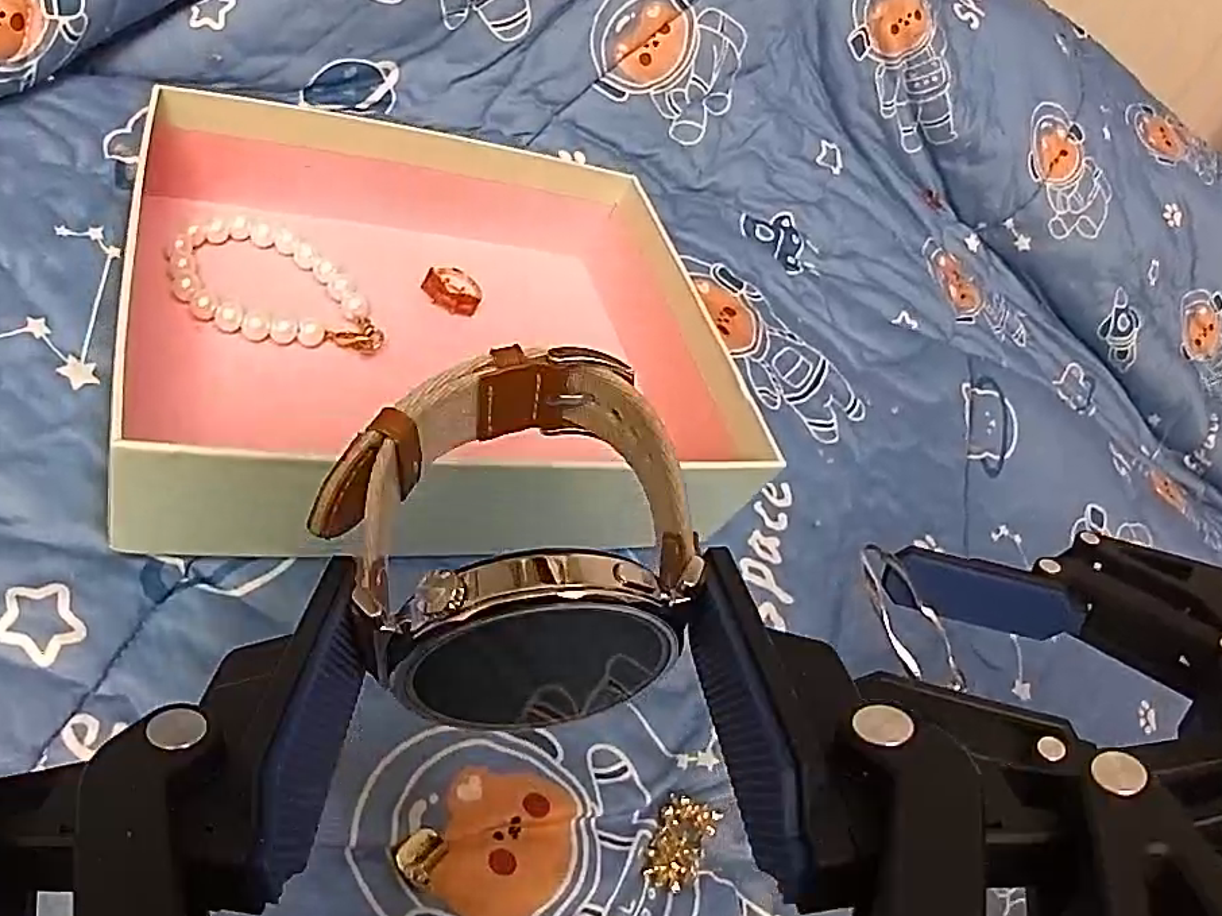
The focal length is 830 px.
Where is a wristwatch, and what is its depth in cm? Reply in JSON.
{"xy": [546, 637], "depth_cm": 10.1}
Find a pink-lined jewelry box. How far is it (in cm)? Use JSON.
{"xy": [224, 424], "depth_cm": 23.5}
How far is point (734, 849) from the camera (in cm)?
20.6
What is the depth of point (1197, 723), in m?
0.15
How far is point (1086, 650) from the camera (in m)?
0.35
